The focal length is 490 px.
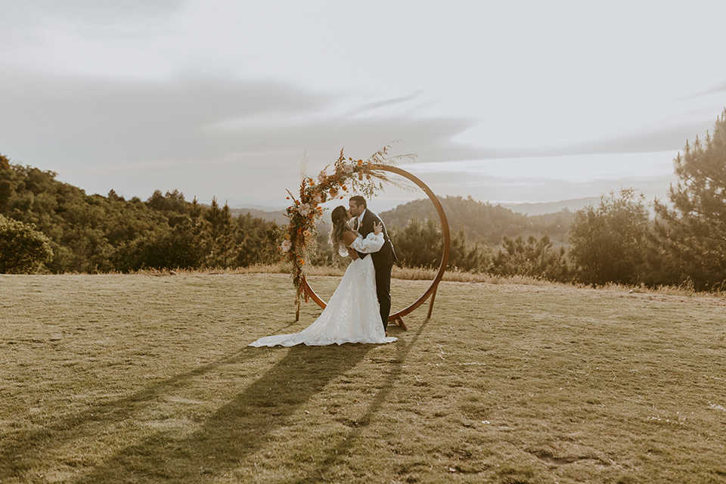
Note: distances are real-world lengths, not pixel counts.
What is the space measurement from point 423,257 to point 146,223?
1469 inches

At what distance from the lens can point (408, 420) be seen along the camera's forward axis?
4500 mm

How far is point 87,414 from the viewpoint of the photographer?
4.55 metres

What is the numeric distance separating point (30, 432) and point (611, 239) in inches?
1267

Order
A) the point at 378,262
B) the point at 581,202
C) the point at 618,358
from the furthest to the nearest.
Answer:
1. the point at 581,202
2. the point at 378,262
3. the point at 618,358

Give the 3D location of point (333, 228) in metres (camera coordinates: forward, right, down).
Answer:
(7.99, -0.48, -0.22)

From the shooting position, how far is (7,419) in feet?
14.6

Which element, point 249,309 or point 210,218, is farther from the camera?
point 210,218

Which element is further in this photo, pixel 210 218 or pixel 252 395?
pixel 210 218

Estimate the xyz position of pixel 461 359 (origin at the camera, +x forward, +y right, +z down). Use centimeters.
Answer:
(657, 134, 159)

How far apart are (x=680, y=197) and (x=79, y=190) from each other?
59263mm

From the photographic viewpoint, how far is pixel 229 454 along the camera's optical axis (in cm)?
384

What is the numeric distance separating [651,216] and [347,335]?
1255 inches

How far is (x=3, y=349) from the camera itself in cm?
683

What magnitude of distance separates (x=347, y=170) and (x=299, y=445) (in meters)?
5.49

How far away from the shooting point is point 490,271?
2866cm

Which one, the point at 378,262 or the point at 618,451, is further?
the point at 378,262

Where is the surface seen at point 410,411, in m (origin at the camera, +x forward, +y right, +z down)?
(4.75, 0.46, 1.65)

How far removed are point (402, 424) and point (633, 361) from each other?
154 inches

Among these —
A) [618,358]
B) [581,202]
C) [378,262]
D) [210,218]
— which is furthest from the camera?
[210,218]

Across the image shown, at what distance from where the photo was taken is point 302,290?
29.2 ft

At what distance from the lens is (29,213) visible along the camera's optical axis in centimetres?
4406

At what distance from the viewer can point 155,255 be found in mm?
39219
